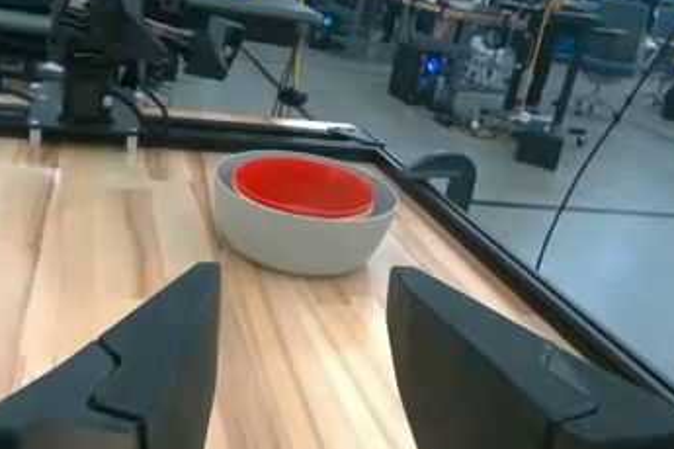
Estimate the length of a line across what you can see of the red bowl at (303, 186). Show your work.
Actual size ≈ 12.4 cm
Edge pixels: (234, 175), (373, 199)
Apparent size = √((373 - 234)² + (199 - 175)²) = 141 px
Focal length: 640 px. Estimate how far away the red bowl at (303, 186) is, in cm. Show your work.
Distance = focal length · actual size / apparent size = 640 · 12.4 / 141 = 56.3 cm
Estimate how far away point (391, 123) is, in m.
4.53
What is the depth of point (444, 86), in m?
4.86
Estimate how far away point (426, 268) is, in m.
0.56
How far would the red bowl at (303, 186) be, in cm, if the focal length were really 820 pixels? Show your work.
Distance = focal length · actual size / apparent size = 820 · 12.4 / 141 = 72.1 cm
